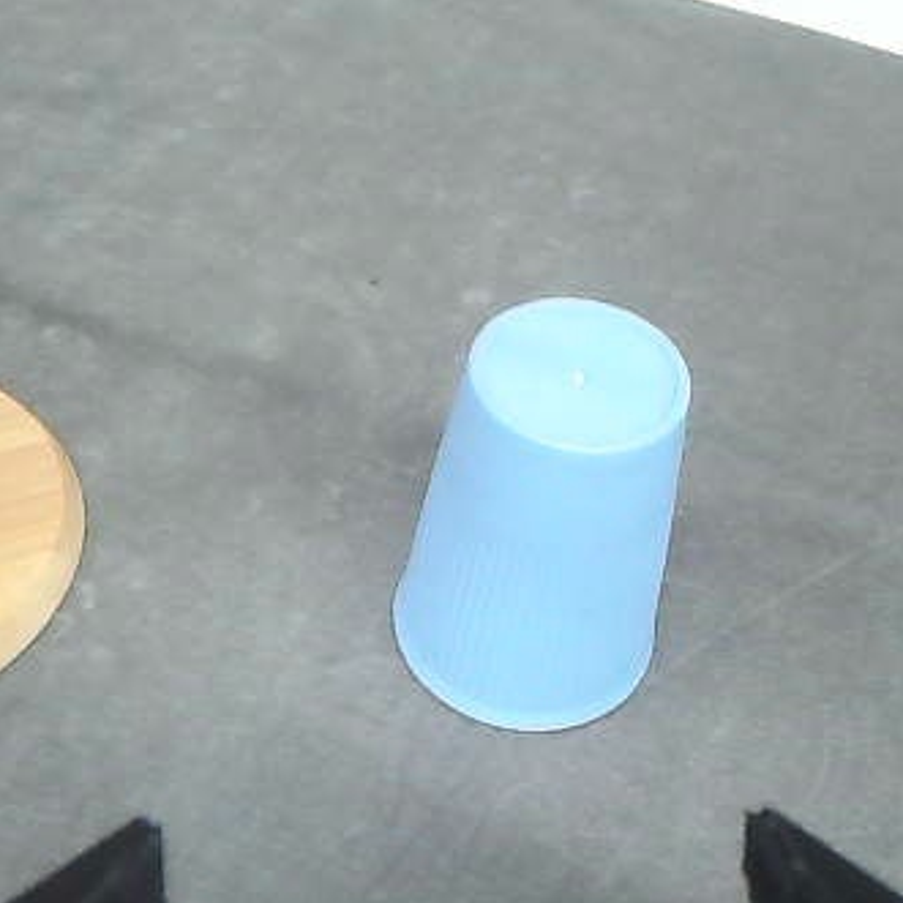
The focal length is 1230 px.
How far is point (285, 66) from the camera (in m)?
0.586
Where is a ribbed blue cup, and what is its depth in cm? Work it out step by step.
Pixel: (530, 585)
Edges: (507, 727), (572, 301)
Size in the image = √((572 - 507)² + (727 - 301)²) = 431 px
Physical size ≈ 12.7 cm
Depth = focal length × physical size / size in the image = 1230 × 12.7 / 431 = 36.2 cm
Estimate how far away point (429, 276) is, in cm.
50.1
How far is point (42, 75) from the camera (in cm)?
56.2
